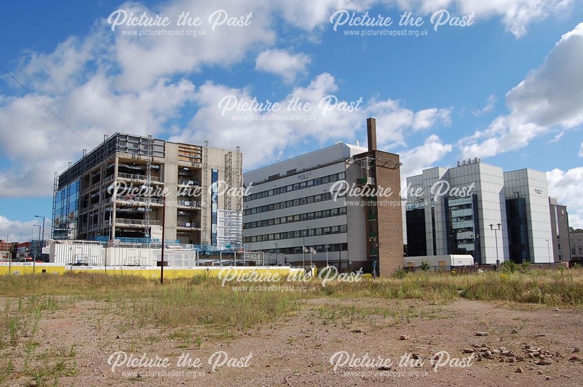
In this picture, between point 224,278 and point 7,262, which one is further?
point 7,262

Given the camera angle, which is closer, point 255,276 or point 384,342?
point 384,342

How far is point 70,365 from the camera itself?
985cm

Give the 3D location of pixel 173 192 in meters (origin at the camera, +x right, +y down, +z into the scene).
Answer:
(-19.48, -0.09, 75.06)

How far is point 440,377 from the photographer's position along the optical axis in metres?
8.64

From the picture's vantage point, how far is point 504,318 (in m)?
15.4

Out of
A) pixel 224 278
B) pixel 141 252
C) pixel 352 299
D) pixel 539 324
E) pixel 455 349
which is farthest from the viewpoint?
pixel 141 252

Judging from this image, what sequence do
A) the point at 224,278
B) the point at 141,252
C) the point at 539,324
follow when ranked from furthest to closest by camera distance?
the point at 141,252 > the point at 224,278 > the point at 539,324

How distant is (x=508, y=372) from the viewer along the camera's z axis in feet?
28.9

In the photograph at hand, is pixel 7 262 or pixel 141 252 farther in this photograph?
pixel 141 252

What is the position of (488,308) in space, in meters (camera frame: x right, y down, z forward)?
(7.92, 4.62, 18.29)

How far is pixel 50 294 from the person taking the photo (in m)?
27.2

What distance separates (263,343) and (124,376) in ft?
13.5

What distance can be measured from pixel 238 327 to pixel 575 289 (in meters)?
14.6

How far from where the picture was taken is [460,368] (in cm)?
919

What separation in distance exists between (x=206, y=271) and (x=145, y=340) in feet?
122

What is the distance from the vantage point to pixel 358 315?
1732cm

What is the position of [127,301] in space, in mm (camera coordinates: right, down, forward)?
(-8503, 5621, 23711)

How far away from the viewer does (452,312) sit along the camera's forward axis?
56.8 ft

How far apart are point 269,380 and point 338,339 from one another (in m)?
4.25

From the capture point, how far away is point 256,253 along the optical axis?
78173 millimetres

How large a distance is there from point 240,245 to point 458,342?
67.9 m

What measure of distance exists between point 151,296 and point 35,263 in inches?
1221
